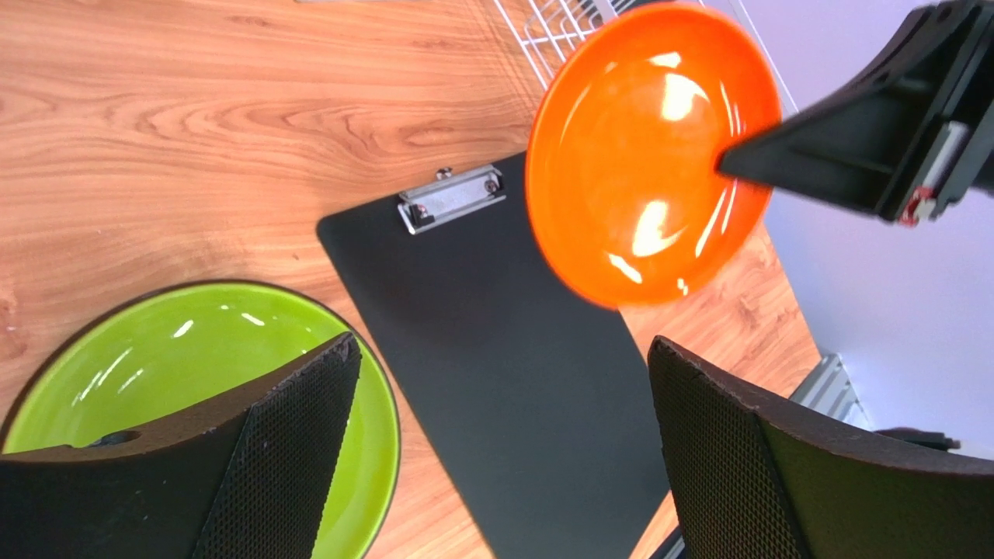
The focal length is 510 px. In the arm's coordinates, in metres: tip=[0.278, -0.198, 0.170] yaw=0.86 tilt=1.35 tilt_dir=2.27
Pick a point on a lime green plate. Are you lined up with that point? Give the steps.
Lime green plate: at (205, 335)
Where the gripper would land if it went straight down: (324, 418)
Error right in the image ≈ -0.066 m
Error up in the image ≈ 0.029 m
Image right, in the arm's axes = (cos(yaw), sin(yaw)) = (cos(0.86), sin(0.86)) = (0.652, 0.758)
Image up, in the arm's axes = (-sin(yaw), cos(yaw)) = (-0.758, 0.652)
Move = error right × image right + error up × image up = -0.066 × (0.652, 0.758) + 0.029 × (-0.758, 0.652) = (-0.065, -0.031) m
Target = tip + move = (0.278, -0.198) + (-0.065, -0.031) = (0.213, -0.229) m
Distance to move = √((-0.065)² + (-0.031)²) = 0.072 m
Lined up (within 0.02 m)? 0.072 ≥ 0.02, so no
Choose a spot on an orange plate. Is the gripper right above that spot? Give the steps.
Orange plate: at (661, 92)
Where the gripper would land if it went straight down: (324, 418)
Error right in the image ≈ 0.094 m
Error up in the image ≈ 0.152 m
Image right, in the arm's axes = (cos(yaw), sin(yaw)) = (cos(0.86), sin(0.86)) = (0.652, 0.758)
Image up, in the arm's axes = (-sin(yaw), cos(yaw)) = (-0.758, 0.652)
Move = error right × image right + error up × image up = 0.094 × (0.652, 0.758) + 0.152 × (-0.758, 0.652) = (-0.054, 0.170) m
Target = tip + move = (0.278, -0.198) + (-0.054, 0.170) = (0.224, -0.028) m
Distance to move = √((-0.054)² + 0.170²) = 0.178 m
Lined up (within 0.02 m)? 0.178 ≥ 0.02, so no
